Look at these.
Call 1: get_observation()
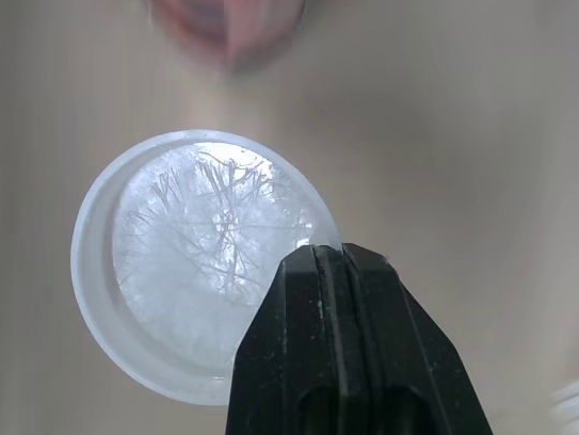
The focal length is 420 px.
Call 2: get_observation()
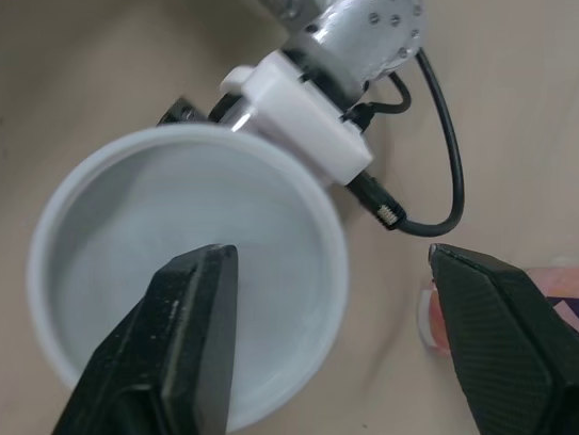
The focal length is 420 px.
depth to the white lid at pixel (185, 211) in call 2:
10.5cm
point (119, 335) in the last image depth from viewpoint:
6.3cm
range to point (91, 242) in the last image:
9.5cm
